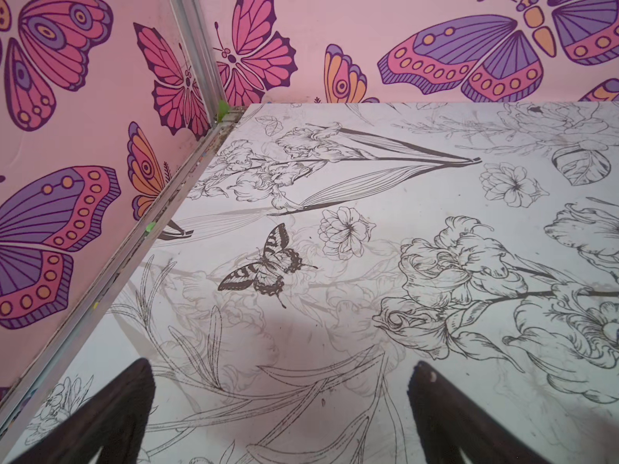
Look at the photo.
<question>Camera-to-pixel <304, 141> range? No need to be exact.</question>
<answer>around 38cm</answer>
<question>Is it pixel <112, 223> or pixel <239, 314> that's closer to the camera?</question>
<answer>pixel <239, 314></answer>
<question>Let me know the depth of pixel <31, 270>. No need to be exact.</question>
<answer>around 23cm</answer>
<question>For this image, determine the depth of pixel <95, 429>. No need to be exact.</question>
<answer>around 6cm</answer>
